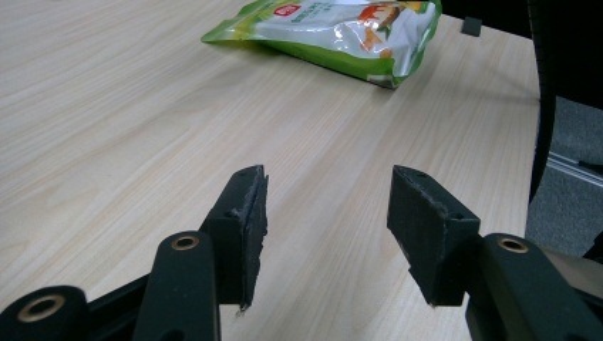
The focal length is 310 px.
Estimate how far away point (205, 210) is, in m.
0.18
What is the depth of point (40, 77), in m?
0.26
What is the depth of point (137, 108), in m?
0.24
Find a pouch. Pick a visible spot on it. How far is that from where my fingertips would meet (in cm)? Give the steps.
Where the fingertips would meet: at (327, 191), depth: about 11.4 cm
Pouch: at (334, 29), depth: about 26.9 cm
Forward = object depth - fingertip depth = 26.9 - 11.4 = 15.5 cm
Right of the fingertips: about 1.9 cm
Down from the fingertips: about -13.1 cm
Distance = sqrt(forward^2 + right^2 + down^2) = sqrt(15.5^2 + 1.9^2 + (-13.1)^2) = 20.4 cm
